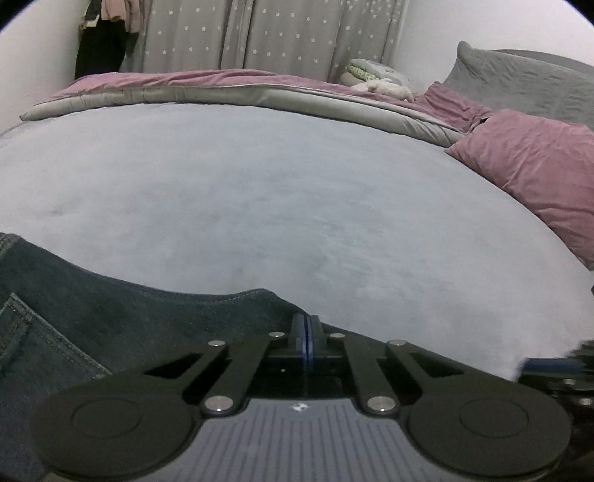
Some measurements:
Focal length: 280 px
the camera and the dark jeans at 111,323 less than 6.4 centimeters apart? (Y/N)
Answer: N
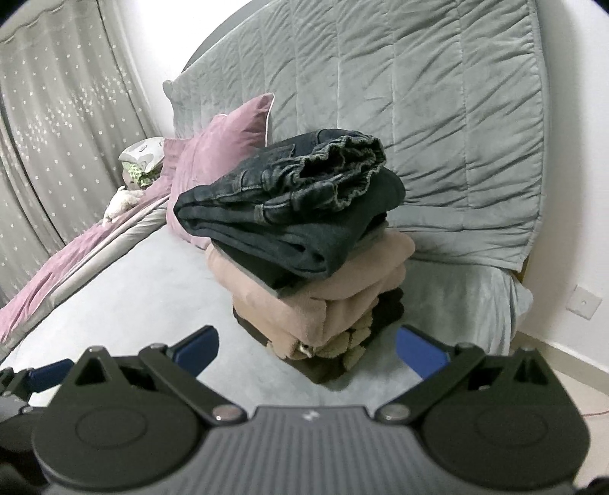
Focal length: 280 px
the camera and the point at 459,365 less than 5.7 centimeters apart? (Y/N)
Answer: N
